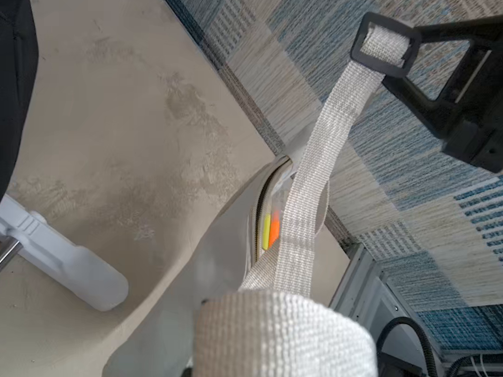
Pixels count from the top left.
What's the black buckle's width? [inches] Close to 1.6in.
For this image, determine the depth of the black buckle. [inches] It's 8.1in away.
